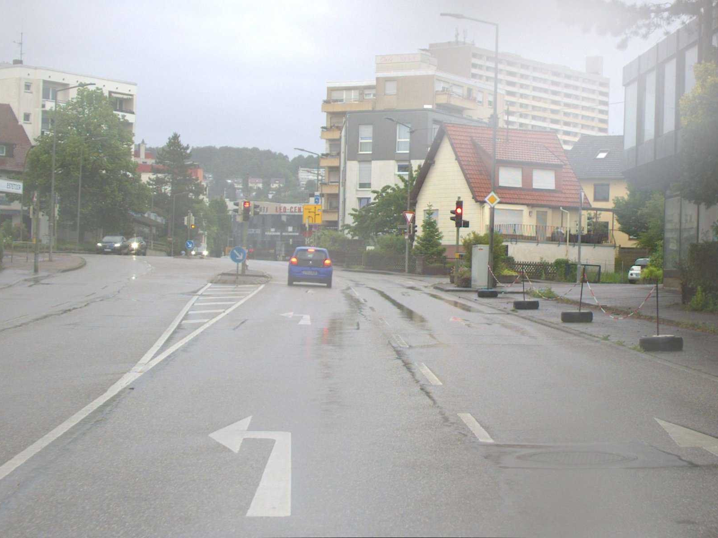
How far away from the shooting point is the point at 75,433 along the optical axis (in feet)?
39.9

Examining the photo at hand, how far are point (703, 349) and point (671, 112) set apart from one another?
2387cm

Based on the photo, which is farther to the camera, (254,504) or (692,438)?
(692,438)

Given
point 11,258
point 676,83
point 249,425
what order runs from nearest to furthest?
1. point 249,425
2. point 676,83
3. point 11,258

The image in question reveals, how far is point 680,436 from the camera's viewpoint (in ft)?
40.0

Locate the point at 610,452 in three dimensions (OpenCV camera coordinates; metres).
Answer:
(1.85, 1.34, 11.25)

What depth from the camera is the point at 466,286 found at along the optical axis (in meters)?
53.1

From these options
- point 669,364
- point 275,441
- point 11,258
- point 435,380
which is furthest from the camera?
point 11,258

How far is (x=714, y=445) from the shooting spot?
11.6 meters

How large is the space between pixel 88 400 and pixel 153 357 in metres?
4.99

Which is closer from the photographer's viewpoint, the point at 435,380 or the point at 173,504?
the point at 173,504

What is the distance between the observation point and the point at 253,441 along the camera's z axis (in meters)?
11.7

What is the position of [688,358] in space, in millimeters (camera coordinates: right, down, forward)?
(4368, 1179, 20338)

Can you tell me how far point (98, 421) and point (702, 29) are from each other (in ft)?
86.0

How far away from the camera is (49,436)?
11.8 metres

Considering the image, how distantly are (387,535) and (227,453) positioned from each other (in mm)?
3160

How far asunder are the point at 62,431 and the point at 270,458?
213 centimetres

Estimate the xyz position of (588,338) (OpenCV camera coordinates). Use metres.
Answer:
(3.75, 1.14, 25.12)

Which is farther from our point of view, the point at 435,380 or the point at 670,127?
the point at 670,127

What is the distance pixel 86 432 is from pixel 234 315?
1806 cm

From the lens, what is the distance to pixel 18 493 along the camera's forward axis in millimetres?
9278

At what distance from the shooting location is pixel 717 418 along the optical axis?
44.6 feet

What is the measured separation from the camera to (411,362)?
771 inches
